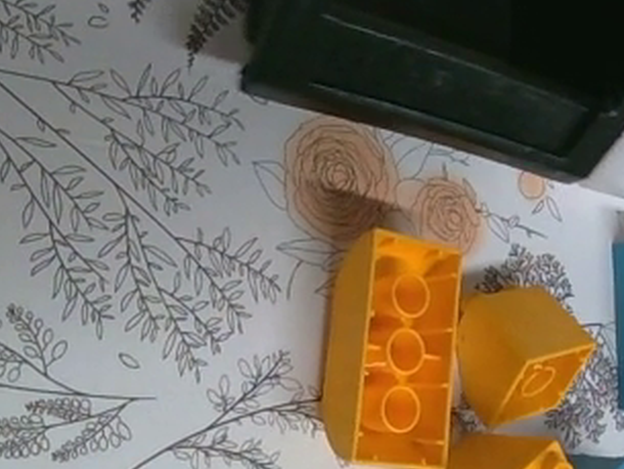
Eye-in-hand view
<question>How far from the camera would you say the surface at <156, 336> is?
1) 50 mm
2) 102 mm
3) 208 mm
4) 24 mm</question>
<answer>3</answer>
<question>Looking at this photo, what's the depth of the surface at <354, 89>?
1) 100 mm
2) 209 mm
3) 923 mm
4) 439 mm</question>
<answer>2</answer>
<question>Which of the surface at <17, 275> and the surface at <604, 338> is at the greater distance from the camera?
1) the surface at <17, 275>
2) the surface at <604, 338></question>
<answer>2</answer>
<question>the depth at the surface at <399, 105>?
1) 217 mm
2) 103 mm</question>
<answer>1</answer>
